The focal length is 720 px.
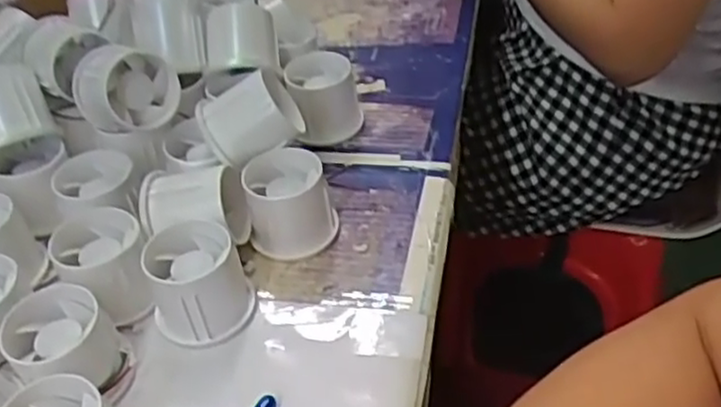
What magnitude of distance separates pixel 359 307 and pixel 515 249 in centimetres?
49.4

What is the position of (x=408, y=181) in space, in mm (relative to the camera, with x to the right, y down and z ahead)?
(33, -15, 499)

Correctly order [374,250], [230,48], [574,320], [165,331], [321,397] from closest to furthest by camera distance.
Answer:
[321,397], [165,331], [374,250], [230,48], [574,320]

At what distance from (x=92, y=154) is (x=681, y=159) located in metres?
0.583

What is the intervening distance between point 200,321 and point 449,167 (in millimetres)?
212

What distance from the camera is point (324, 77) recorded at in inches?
21.38

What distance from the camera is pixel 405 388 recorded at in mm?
379

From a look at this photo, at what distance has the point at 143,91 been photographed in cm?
47.0

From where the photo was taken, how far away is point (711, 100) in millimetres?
757

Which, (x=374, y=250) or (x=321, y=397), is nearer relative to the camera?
(x=321, y=397)

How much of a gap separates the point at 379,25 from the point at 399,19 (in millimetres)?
23

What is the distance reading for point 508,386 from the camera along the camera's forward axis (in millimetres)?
1054

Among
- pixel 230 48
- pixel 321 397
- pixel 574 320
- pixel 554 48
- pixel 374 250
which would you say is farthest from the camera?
pixel 574 320

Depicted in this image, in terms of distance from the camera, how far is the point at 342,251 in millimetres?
459

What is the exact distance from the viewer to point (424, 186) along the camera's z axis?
0.492 metres

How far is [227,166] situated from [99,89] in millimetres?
97

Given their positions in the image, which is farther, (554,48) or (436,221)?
(554,48)

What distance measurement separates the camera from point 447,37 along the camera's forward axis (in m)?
0.651

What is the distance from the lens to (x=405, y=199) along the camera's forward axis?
1.597 ft

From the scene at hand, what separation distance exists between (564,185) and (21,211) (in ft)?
1.744

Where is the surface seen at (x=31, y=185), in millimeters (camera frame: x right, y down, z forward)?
(-216, -12, 470)

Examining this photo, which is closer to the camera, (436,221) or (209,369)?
(209,369)

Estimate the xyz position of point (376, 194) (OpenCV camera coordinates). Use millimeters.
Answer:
(11, -6, 485)
